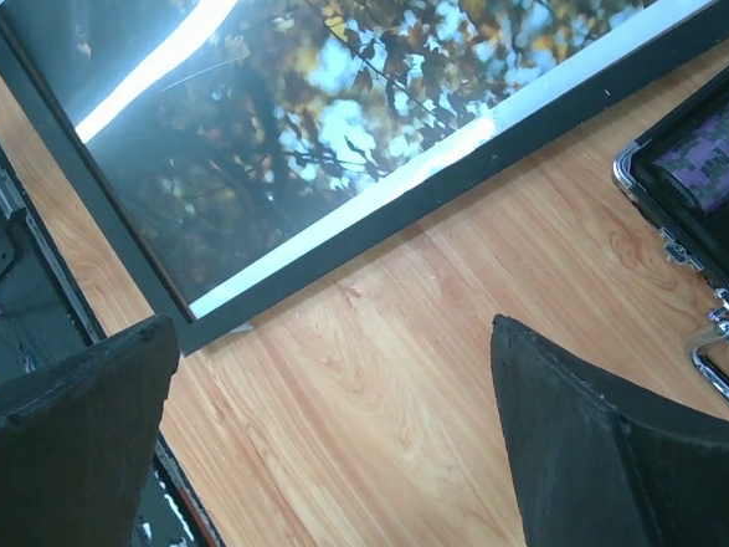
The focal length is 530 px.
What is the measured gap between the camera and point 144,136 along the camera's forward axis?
15.41 inches

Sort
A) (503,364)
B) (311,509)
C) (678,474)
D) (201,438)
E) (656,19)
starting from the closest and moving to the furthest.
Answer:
1. (678,474)
2. (503,364)
3. (656,19)
4. (311,509)
5. (201,438)

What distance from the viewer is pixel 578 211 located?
1.090ft

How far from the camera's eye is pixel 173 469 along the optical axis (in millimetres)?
439

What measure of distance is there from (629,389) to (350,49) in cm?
31.2

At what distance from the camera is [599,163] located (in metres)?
0.329

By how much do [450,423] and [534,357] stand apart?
25.7 cm

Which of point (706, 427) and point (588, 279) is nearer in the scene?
point (706, 427)

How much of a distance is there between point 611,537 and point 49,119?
46.6cm

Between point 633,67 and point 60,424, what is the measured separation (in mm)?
338

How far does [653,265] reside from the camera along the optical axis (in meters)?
0.316

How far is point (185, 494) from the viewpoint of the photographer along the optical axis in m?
0.437

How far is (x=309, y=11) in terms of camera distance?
1.146 feet

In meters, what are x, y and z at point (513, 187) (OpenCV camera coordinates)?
(0.096, -0.056, 0.347)

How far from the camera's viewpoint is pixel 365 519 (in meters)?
0.372

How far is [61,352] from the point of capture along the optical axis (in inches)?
18.65

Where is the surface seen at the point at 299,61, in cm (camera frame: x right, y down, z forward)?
(-4.4, -14.4, 35.8)

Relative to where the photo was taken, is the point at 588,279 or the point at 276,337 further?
the point at 276,337

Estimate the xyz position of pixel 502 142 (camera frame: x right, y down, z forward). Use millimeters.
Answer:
(87, -83, 338)

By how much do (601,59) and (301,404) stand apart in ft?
0.993

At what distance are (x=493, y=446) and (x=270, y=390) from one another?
0.547 ft

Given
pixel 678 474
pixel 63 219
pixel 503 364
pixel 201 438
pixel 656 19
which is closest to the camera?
pixel 678 474
